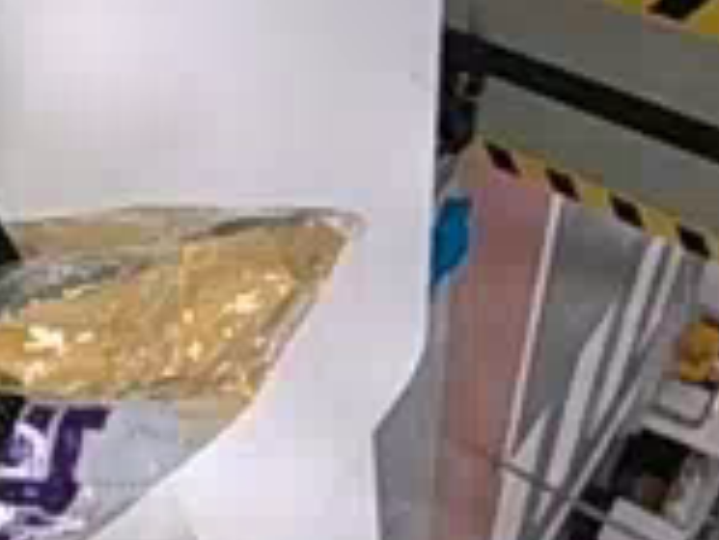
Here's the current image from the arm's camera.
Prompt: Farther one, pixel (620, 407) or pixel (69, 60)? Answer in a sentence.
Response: That's pixel (620, 407).

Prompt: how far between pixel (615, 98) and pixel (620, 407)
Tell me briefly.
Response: About 7.96 m.

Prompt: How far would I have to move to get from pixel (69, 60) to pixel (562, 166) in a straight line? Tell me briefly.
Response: ~2.47 m

